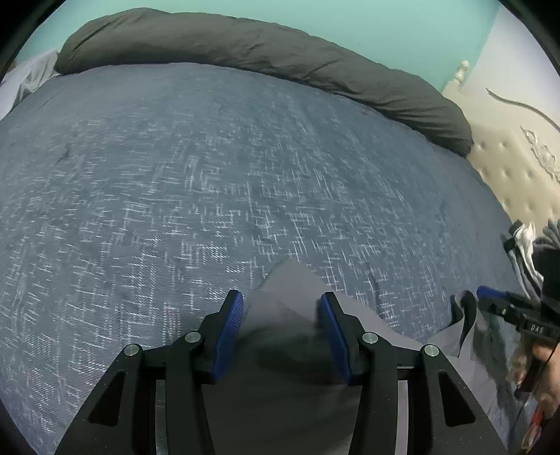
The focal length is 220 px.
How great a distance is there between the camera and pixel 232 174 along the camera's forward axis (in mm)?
201

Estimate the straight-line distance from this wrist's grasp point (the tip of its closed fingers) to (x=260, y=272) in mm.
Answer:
26

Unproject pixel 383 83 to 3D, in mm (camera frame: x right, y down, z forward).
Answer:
(370, -549, 560)

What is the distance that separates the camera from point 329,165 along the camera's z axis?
271 millimetres

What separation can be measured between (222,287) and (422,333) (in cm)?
19.0

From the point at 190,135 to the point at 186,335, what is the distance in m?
0.23

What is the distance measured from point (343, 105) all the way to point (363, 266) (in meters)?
0.55

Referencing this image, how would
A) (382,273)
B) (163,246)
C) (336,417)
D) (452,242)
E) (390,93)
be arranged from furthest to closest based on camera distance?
(390,93) > (452,242) > (382,273) > (163,246) > (336,417)

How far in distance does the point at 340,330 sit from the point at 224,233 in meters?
0.11

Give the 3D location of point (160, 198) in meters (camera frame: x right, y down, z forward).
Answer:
(-0.099, -0.032, 0.159)

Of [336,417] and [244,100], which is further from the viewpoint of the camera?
[244,100]

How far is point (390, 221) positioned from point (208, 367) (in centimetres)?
25.0

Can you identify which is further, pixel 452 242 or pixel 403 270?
pixel 452 242

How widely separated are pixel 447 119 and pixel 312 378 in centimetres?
105.2

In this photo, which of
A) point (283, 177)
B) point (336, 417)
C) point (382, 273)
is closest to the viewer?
point (336, 417)

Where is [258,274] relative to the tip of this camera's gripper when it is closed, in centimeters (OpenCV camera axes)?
(-1.5, -0.9, 1.9)

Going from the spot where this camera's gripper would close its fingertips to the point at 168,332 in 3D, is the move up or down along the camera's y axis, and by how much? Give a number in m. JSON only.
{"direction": "down", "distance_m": 0.022}

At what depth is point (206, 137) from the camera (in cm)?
22.8

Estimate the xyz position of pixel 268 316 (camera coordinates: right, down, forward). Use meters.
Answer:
(-0.007, 0.050, 0.128)

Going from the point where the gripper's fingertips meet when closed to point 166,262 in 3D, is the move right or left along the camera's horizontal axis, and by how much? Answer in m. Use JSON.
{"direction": "left", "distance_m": 0.076}

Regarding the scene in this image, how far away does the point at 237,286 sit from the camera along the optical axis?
139mm

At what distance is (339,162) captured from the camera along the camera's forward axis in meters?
0.29

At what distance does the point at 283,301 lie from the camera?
13.5cm

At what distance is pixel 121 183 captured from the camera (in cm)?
15.4

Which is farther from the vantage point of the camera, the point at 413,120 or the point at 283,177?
the point at 413,120

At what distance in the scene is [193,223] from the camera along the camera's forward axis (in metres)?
0.16

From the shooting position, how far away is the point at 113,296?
0.342ft
